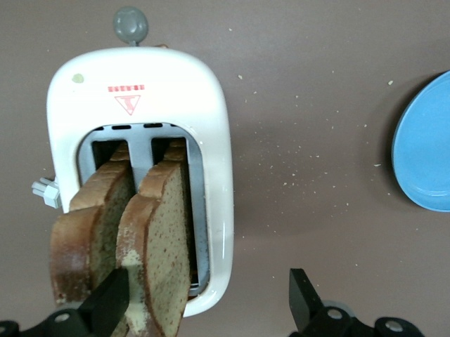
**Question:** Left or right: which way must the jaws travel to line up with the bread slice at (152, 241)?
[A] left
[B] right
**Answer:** [A]

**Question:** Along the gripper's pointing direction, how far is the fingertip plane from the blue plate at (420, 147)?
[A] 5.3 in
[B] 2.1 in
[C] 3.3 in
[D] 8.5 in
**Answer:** [D]

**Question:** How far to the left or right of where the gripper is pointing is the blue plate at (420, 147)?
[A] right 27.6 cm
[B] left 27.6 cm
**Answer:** [A]

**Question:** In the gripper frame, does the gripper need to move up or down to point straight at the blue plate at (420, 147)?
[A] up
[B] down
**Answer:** [A]

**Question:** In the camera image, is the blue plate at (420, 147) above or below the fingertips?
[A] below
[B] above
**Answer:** [B]

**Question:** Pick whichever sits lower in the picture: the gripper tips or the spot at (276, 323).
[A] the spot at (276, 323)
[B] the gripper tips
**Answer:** [A]

